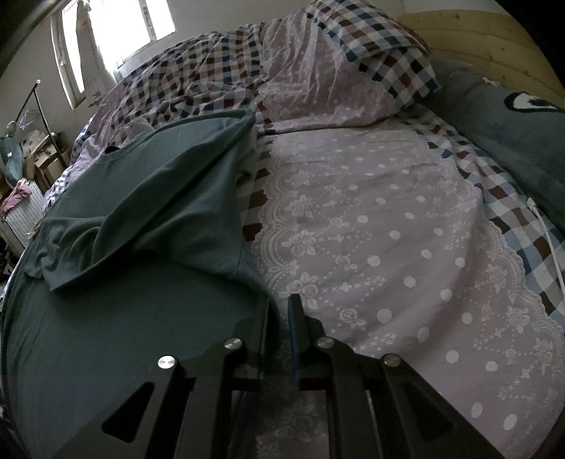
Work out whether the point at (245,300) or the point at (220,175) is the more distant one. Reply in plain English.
The point at (220,175) is the more distant one.
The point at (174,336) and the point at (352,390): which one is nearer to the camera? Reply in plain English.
The nearer one is the point at (352,390).
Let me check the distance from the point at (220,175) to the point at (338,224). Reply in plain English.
Estimated: 12.4 cm.
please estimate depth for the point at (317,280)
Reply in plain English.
Approximately 14.0 cm.
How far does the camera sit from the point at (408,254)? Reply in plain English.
That's 13.7 cm.
